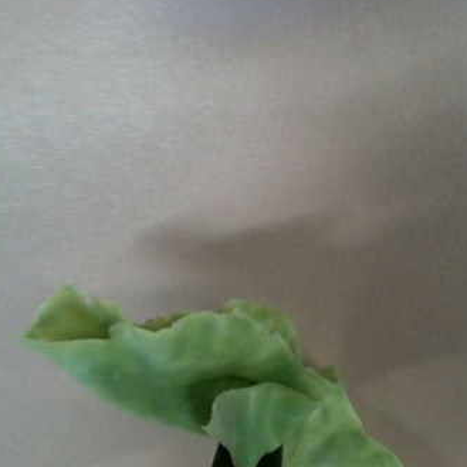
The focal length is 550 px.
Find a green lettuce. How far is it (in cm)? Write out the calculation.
Location: (226, 375)
Endpoints: (212, 436), (286, 318)
Size in the image = sqrt((286 - 212)**2 + (436 - 318)**2) = 139 px
Real size ~ 3.4 cm
Depth = focal length * real size / size in the image = 550 * 3.4 / 139 = 13.5 cm
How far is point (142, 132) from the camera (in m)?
0.164
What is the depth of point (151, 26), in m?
0.153
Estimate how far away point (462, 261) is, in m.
0.178
